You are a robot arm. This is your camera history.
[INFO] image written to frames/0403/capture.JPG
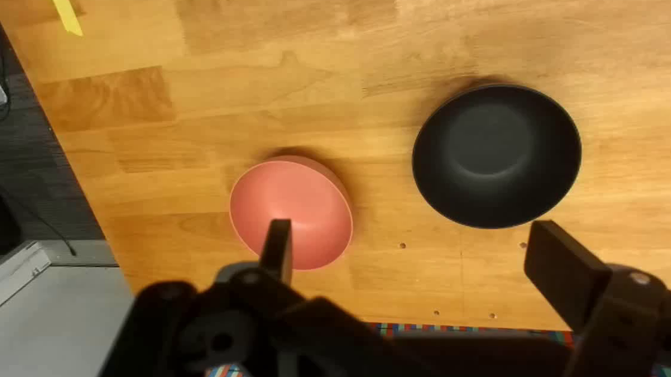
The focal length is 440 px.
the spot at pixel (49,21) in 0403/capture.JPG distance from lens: 59.1 cm
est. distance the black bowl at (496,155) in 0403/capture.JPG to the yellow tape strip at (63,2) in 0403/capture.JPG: 59.1 cm
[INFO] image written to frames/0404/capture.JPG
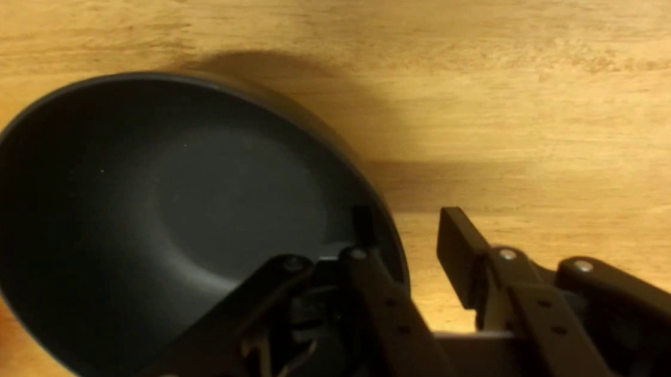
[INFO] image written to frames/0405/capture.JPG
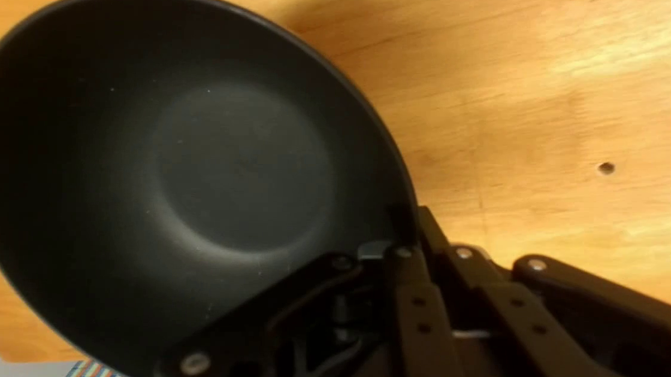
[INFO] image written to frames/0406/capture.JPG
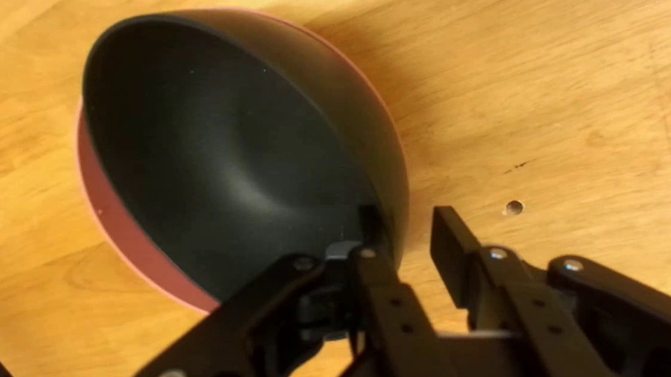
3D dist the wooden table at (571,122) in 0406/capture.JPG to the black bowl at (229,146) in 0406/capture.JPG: 18.5 cm
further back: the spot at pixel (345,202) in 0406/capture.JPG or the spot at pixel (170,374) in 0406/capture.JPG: The spot at pixel (345,202) in 0406/capture.JPG
